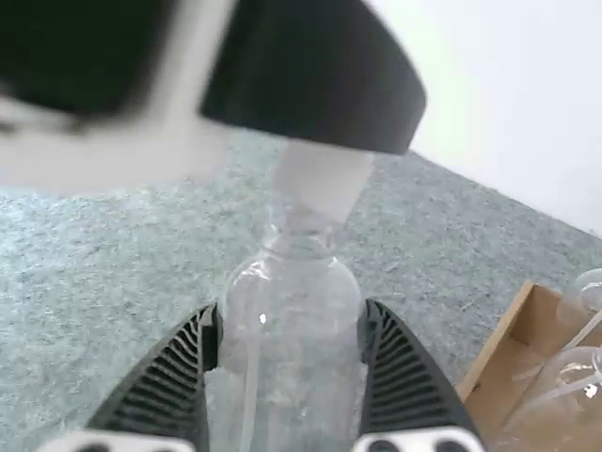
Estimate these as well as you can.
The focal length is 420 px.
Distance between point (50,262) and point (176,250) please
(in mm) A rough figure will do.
around 87 millimeters
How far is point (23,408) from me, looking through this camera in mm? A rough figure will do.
around 228 millimeters
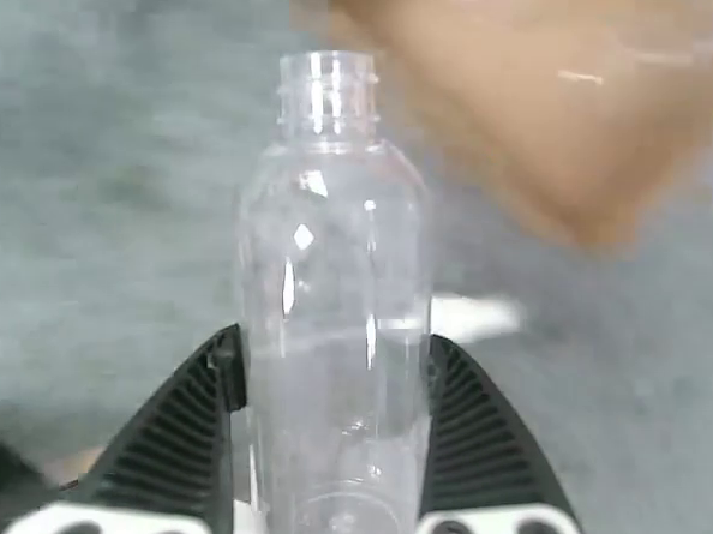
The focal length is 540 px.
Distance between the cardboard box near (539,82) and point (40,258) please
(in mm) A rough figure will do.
around 238 millimeters
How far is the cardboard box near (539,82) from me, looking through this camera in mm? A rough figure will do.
around 248 millimeters
